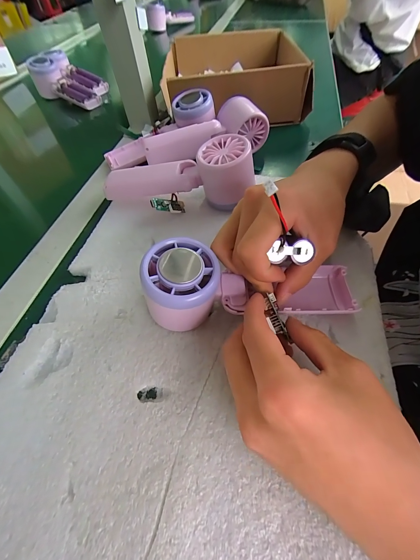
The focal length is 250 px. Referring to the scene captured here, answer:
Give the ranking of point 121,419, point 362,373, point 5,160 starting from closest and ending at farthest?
point 362,373, point 121,419, point 5,160

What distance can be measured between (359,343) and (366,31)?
50.98 inches

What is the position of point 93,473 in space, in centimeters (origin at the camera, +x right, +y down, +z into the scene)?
(-7.1, 11.8, 15.3)

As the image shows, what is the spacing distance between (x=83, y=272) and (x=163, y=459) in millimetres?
177

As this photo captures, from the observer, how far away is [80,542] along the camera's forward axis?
0.136 m

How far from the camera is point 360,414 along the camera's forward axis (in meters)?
0.112

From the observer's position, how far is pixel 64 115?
0.545 metres

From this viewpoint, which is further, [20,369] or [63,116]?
[63,116]

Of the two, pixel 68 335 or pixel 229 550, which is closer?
pixel 229 550

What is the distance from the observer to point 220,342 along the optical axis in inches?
7.84

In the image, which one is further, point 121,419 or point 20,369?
point 20,369

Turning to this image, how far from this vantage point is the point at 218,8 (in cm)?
117.2

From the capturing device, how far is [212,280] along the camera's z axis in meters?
0.173

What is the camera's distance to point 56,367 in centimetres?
19.6

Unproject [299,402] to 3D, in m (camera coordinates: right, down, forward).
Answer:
(0.039, 0.053, 0.110)

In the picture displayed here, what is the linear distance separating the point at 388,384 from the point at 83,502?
0.678 ft

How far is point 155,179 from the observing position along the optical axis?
0.272 m

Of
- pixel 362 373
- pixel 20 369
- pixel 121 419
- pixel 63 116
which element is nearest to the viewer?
pixel 362 373

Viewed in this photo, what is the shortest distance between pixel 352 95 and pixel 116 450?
1.401 meters

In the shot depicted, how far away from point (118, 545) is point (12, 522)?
0.063 meters

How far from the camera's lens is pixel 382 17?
2.895 ft

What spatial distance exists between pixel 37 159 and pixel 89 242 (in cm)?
60.4

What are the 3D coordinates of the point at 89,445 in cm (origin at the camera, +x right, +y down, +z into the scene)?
(-7.8, 10.6, 16.2)
